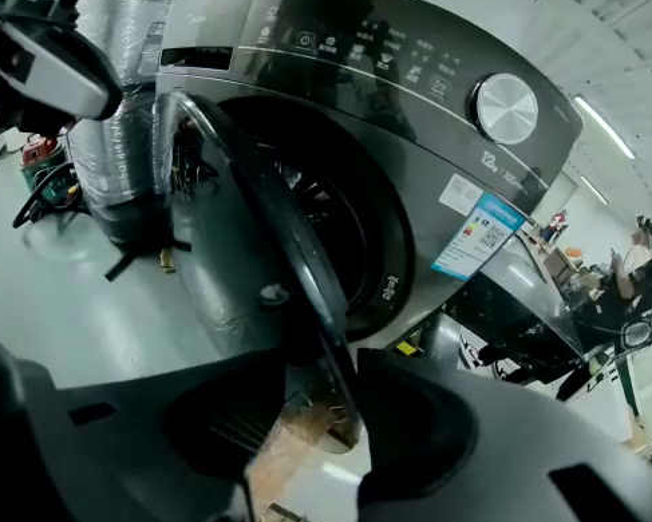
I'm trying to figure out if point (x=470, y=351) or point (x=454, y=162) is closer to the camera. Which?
point (x=454, y=162)
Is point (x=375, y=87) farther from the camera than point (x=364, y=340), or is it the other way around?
point (x=364, y=340)
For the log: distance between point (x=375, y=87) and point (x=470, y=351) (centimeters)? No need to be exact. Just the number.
165
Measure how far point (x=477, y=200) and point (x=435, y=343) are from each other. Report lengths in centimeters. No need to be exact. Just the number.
87
